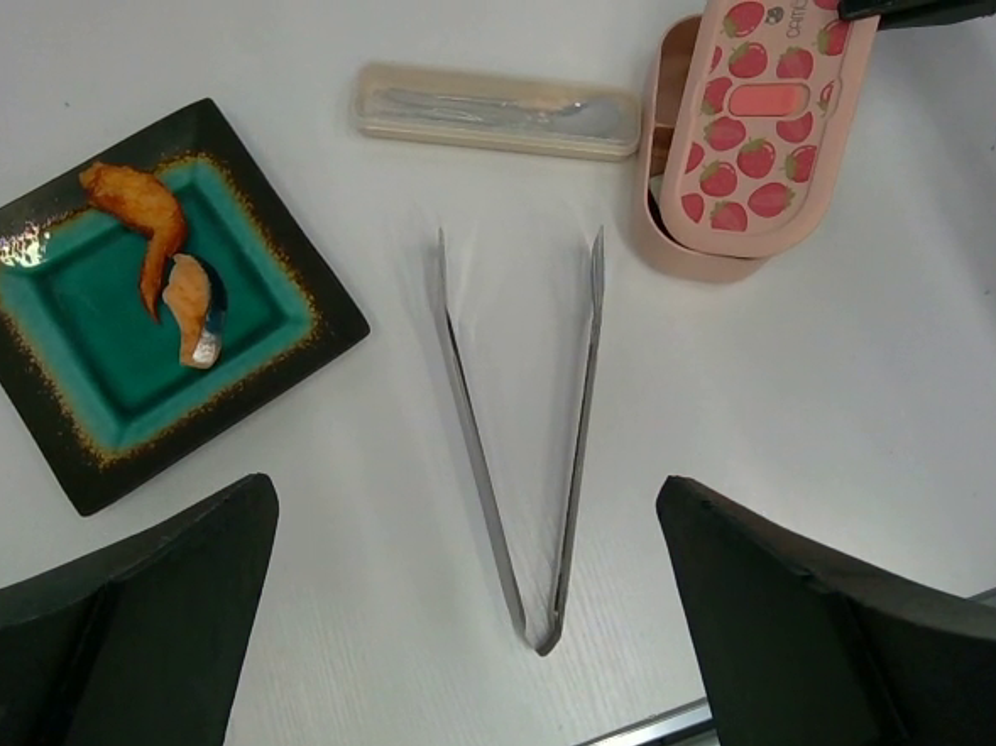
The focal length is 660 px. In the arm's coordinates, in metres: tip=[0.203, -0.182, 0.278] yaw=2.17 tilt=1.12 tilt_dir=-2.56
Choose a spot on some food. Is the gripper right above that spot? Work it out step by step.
Food: pixel (127, 193)
Spot straight below the gripper: (450, 552)
Offset right in the picture: about -0.214 m
Offset up in the picture: about 0.219 m
Picture right, in the arm's axes = (cos(yaw), sin(yaw)) = (cos(2.17), sin(2.17)) = (-0.564, 0.826)
Picture up, in the arm's axes = (-sin(yaw), cos(yaw)) = (-0.826, -0.564)
Move = offset right * picture right + offset up * picture up = -0.214 * (-0.564, 0.826) + 0.219 * (-0.826, -0.564) = (-0.060, -0.300) m
Goal = tip + move = (0.203, -0.182) + (-0.060, -0.300) = (0.143, -0.482) m
Length of the move = sqrt((-0.060)^2 + (-0.300)^2) = 0.306 m
Lined up (within 0.02 m)? 0.306 >= 0.02, so no
